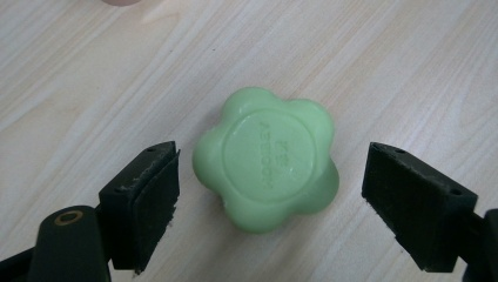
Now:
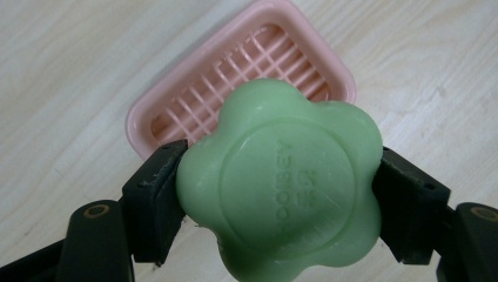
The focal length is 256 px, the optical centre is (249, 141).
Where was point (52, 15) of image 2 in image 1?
out of view
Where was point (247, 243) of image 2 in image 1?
moved
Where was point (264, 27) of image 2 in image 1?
out of view
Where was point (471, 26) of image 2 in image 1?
out of view
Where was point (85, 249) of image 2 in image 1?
on the gripper
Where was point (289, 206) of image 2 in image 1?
moved
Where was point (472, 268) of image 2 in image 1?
on the gripper
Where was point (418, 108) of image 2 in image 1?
out of view
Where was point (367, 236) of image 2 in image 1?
moved
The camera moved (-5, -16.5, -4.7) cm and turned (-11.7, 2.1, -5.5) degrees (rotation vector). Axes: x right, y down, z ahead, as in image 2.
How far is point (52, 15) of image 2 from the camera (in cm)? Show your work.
In image 1: out of view, so can't triangulate
Estimated depth ≈ 16.9 cm
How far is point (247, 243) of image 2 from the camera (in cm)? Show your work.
In image 1: it moved, so can't triangulate
Estimated depth ≈ 7.4 cm
